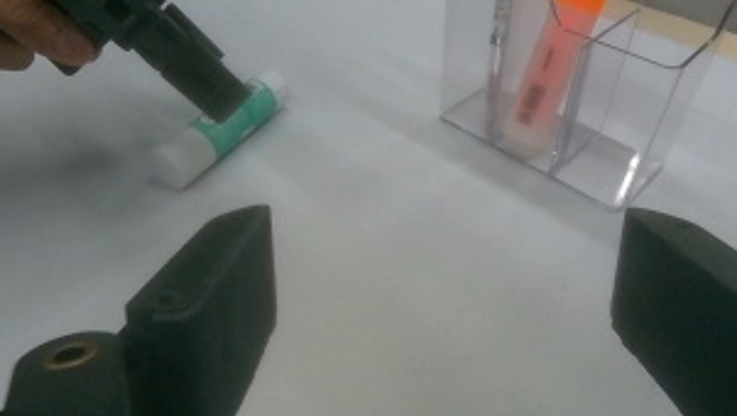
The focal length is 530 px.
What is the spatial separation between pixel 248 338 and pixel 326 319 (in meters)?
0.153

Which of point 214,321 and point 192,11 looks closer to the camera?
point 214,321

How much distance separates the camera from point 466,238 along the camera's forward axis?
26.6 cm

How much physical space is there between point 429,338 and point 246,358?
153 millimetres

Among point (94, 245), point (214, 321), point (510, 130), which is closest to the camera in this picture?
point (214, 321)

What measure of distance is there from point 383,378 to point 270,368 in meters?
0.046

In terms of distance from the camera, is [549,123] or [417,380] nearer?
[417,380]

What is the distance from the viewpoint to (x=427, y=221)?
10.84 inches

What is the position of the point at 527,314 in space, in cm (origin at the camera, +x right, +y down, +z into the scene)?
(7.1, 4.7, 23.3)

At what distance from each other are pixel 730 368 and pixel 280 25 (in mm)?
421

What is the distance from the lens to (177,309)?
0.220 feet

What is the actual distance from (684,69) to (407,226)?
14.4 cm

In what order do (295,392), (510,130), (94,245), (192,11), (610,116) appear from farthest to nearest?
(192,11), (510,130), (94,245), (610,116), (295,392)

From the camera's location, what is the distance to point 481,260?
256mm

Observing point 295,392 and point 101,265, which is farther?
point 101,265

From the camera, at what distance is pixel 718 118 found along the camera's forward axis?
332mm

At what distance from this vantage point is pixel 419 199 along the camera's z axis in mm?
287

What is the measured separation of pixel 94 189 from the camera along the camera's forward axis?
301mm

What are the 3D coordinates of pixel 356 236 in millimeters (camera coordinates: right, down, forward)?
(-6, 14, 270)

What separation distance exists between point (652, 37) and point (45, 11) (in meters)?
0.281

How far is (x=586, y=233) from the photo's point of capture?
0.266 m

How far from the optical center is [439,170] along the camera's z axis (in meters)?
0.304

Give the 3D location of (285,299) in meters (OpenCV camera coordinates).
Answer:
(-0.037, 0.042, 0.244)
